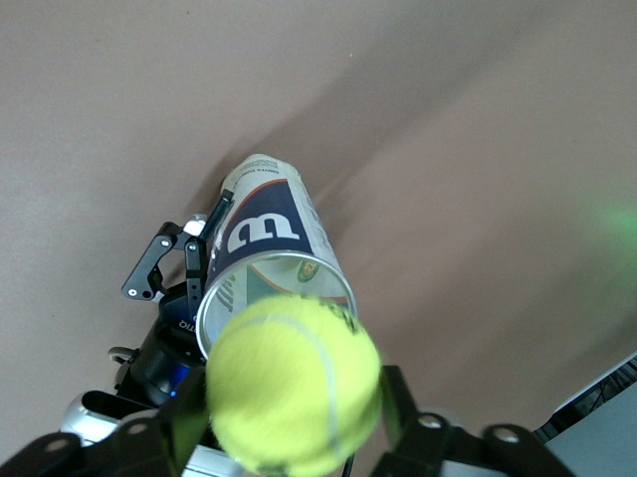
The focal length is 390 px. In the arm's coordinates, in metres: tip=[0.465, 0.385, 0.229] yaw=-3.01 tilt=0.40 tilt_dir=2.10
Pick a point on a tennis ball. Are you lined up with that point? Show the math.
Tennis ball: at (291, 386)
Spot straight below the gripper: (295, 379)
Gap right in the picture ≈ -0.004 m
Gap up in the picture ≈ 0.026 m
Picture right, in the arm's axes = (cos(yaw), sin(yaw)) = (cos(-3.01), sin(-3.01)) = (-0.991, -0.131)
Picture up, in the arm's axes = (-sin(yaw), cos(yaw)) = (0.131, -0.991)
Move = gap right * picture right + gap up * picture up = -0.004 * (-0.991, -0.131) + 0.026 * (0.131, -0.991) = (0.007, -0.025) m
Goal = tip + move = (0.465, 0.385) + (0.007, -0.025) = (0.472, 0.360) m
Length of the move = sqrt(0.007^2 + (-0.025)^2) = 0.026 m
Lined up (within 0.02 m)? 0.026 >= 0.02, so no
